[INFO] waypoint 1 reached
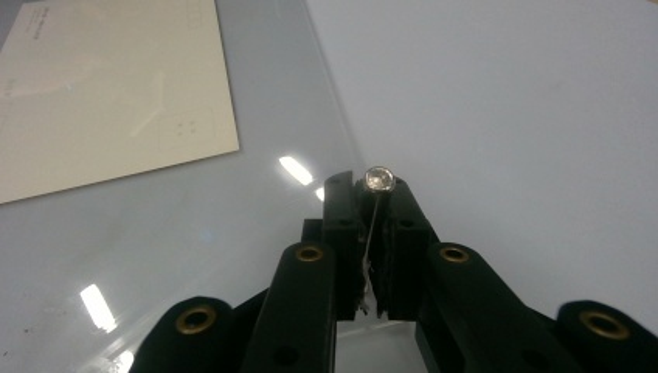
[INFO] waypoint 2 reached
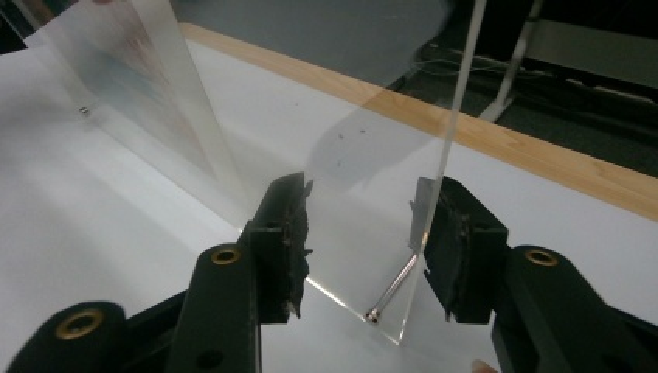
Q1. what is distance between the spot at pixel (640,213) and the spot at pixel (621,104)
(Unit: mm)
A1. 1807 millimetres

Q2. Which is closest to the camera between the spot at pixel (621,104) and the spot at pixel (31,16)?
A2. The spot at pixel (31,16)

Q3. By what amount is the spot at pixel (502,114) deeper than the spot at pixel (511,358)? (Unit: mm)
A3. 1469 millimetres

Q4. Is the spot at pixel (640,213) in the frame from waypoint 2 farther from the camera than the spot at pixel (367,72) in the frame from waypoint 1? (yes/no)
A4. Yes

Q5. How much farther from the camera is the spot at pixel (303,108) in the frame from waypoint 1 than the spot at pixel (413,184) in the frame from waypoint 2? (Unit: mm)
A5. 98 millimetres

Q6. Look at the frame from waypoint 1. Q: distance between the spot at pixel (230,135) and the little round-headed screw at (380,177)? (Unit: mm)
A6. 96 millimetres

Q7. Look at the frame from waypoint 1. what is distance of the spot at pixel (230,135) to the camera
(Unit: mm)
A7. 167 millimetres

